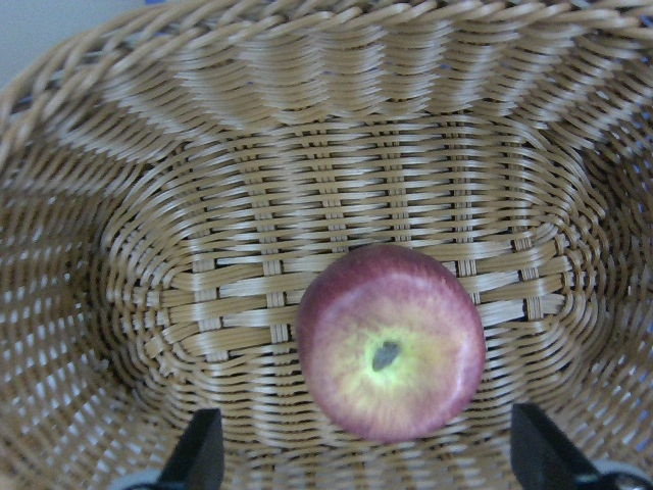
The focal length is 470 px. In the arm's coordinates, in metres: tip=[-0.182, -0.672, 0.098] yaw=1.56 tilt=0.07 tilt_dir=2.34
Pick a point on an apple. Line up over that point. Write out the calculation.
Apple: pixel (391, 340)
Where the gripper would land: (360, 403)
Offset right in the picture ≈ 0.012 m
Offset up in the picture ≈ 0.023 m
Picture right, in the arm's axes = (cos(yaw), sin(yaw)) = (cos(1.56), sin(1.56)) = (0.011, 1.000)
Picture up, in the arm's axes = (-sin(yaw), cos(yaw)) = (-1.000, 0.011)
Move = offset right · picture right + offset up · picture up = 0.012 · (0.011, 1.000) + 0.023 · (-1.000, 0.011) = (-0.023, 0.012) m
New position = tip + move = (-0.182, -0.672) + (-0.023, 0.012) = (-0.205, -0.660) m
Length of the move = √((-0.023)² + 0.012²) = 0.026 m
Lined up already (within 0.02 m)? 0.026 ≥ 0.02, so no
